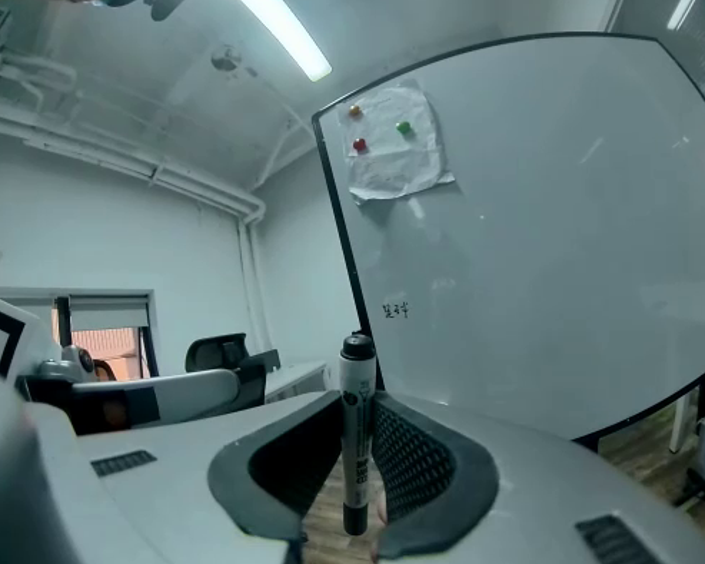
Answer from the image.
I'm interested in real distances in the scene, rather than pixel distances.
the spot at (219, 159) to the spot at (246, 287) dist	5.8 ft.
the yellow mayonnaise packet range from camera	No yellow mayonnaise packet in view.
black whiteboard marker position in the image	(358, 417)
